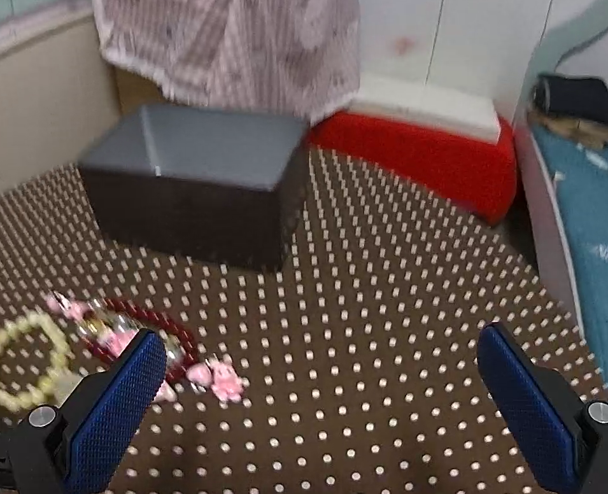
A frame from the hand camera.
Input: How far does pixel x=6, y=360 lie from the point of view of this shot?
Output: Pixel x=6, y=360 sits about 7.5 inches away.
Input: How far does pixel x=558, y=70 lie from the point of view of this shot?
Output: Pixel x=558, y=70 sits about 45.2 inches away.
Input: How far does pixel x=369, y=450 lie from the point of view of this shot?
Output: Pixel x=369, y=450 sits about 6.8 inches away.
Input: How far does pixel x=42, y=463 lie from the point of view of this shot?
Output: Pixel x=42, y=463 sits about 2.1 inches away.
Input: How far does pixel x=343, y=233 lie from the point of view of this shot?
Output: Pixel x=343, y=233 sits about 11.3 inches away.
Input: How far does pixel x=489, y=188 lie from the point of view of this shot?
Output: Pixel x=489, y=188 sits about 48.7 inches away.
